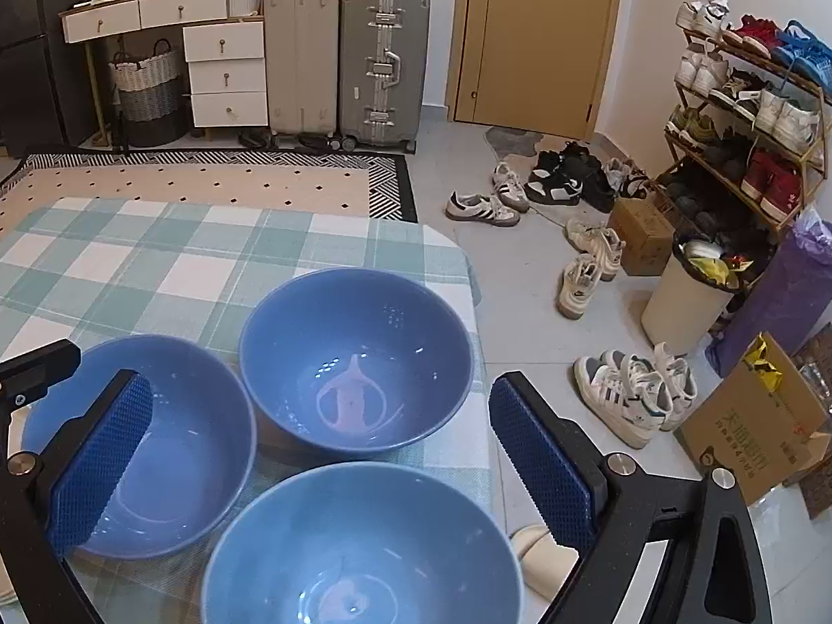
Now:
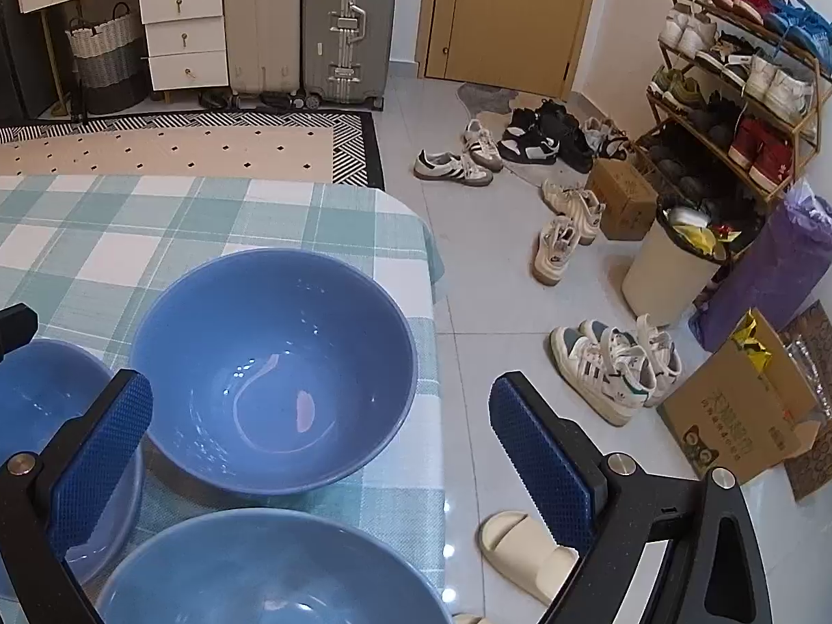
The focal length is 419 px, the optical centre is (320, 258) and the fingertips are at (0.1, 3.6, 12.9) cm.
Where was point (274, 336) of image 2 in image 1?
[349, 341]
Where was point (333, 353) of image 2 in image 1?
[399, 354]
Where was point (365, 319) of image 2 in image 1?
[428, 325]
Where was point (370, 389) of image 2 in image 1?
[432, 382]
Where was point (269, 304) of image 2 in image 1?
[348, 313]
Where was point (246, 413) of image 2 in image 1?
[326, 403]
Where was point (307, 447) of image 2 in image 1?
[379, 429]
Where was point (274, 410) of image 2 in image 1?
[349, 400]
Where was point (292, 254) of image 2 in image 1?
[365, 272]
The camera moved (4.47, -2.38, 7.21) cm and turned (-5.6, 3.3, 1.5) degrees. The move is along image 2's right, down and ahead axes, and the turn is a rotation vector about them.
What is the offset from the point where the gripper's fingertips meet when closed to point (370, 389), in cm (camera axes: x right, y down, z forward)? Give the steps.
Same point in image 1: (432, 382)
Lens distortion: small
Without the rotation = (432, 382) rotated by (5.6, -3.3, -1.5) degrees = (407, 335)
Disparity in y = 335 - 389 = -54 px
Pixels from centre = 335 - 258 = 77 px
Depth = (focal length · move down - pixels from centre · move ahead) / disparity = (419 · (-2.38) - 77 · 7.21) / (-54) = (-997.22 - 555.17) / (-54) = -1552.39 / (-54) = 28.7 cm
Right of the camera ≈ 3.6 cm
Down from the camera ≈ 9.4 cm
Offset = (right, down, depth) - fingertips = (3.6, 9.4, 28.7) - (0.1, 3.6, 12.9) = (3.5, 5.8, 15.8) cm
Between the fingers? no
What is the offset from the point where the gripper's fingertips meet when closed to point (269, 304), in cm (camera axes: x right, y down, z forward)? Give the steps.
Same point in image 1: (348, 313)
Lens distortion: small
Without the rotation = (348, 313) rotated by (5.6, -3.3, -1.5) degrees = (325, 271)
Disparity in x = 325 - 269 = 56 px
Pixels from centre = 325 - 320 = 5 px
Depth = (focal length · move right - pixels from centre · move ahead) / disparity = (419 · 4.47 - 5 · 7.21) / 56 = (1872.93 - 36.05) / 56 = 1836.88 / 56 = 32.8 cm
Right of the camera = (x - centre x) · depth / focal length = (269 - 320) · 32.8 / 419 = -4.0 cm
Down from the camera = (y - centre y) · depth / focal length = (304 - 258) · 32.8 / 419 = 3.6 cm
Offset = (right, down, depth) - fingertips = (-4.0, 3.6, 32.8) - (0.1, 3.6, 12.9) = (-4.1, 0.0, 19.9) cm
Between the fingers? no
